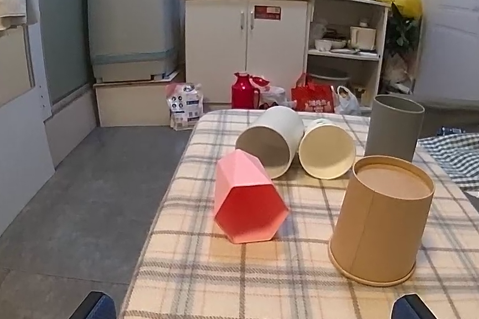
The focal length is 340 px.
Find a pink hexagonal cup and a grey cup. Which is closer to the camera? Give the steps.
Pink hexagonal cup: pixel (251, 211), depth ≈ 30.9 cm
Grey cup: pixel (396, 119), depth ≈ 39.2 cm
Depths: 30.9 < 39.2
Answer: pink hexagonal cup
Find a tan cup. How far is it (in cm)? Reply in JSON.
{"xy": [383, 216], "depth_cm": 25.0}
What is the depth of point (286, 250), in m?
0.319
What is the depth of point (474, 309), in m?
0.248
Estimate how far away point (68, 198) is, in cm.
128.4
